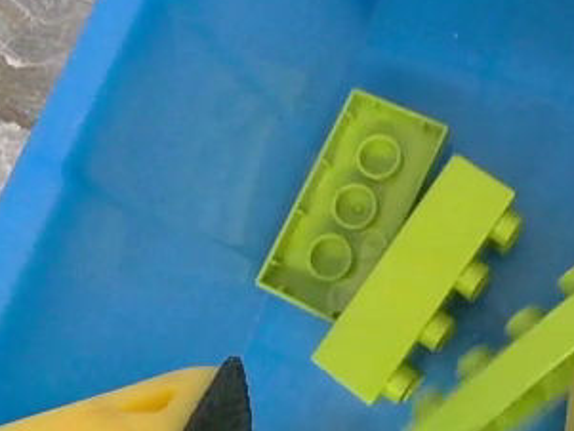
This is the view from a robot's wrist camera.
How far away from the viewer does the surface at (475, 264) sit in mm? Return JSON.
Answer:
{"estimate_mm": 187}
Camera-to-surface at (546, 153) range in mm? Return JSON.
Answer:
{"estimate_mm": 214}
Please determine how far apart the surface at (178, 246) and the surface at (546, 153) are. Measure in mm. Return JSON.
Answer:
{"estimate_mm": 111}
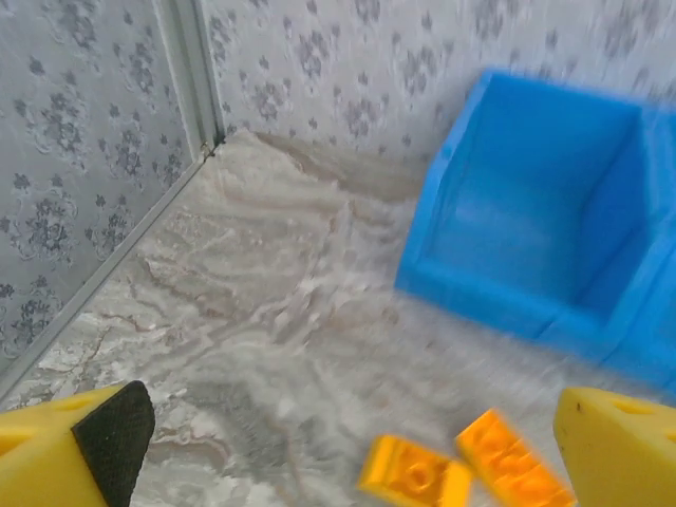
How far away from the viewer does the surface at (549, 166) sit in mm? Return JSON.
Answer:
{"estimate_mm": 433}
Camera-to-surface at (547, 126) range in mm? Return JSON.
Answer:
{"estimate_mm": 407}
Please determine how far apart the surface at (117, 329) and the surface at (425, 143) are. Measure in mm. Return JSON.
Answer:
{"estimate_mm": 370}
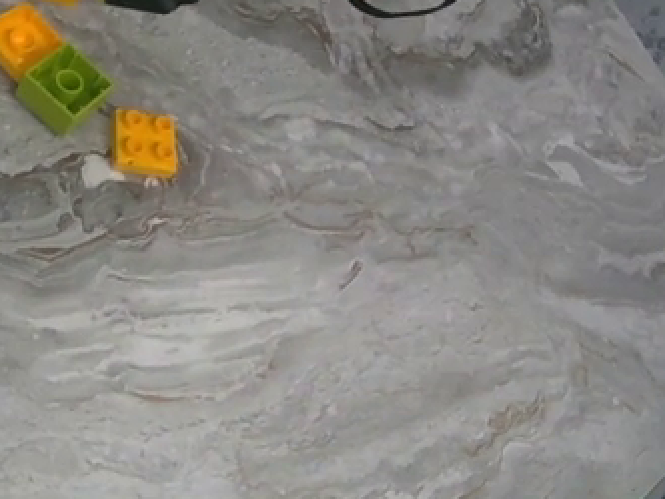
How far away from the viewer does the surface at (549, 487) sit in mm? Return JSON.
Answer:
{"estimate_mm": 463}
Camera-to-surface at (245, 439) range in mm? Return JSON.
Answer:
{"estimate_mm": 368}
Please determine how far apart the surface at (271, 181) and the surface at (109, 111) are. Measure in mm. Return JSON.
Answer:
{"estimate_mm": 97}
